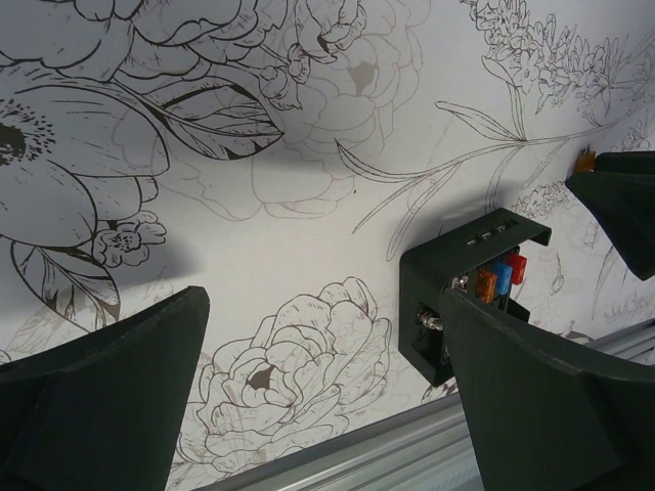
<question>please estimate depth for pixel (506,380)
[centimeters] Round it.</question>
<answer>10</answer>
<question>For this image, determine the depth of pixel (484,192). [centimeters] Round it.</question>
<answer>24</answer>
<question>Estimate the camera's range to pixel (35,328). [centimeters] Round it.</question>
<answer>14</answer>
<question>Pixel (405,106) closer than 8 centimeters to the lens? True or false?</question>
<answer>false</answer>
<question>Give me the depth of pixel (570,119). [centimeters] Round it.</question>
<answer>25</answer>
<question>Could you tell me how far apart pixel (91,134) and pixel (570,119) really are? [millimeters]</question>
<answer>264</answer>
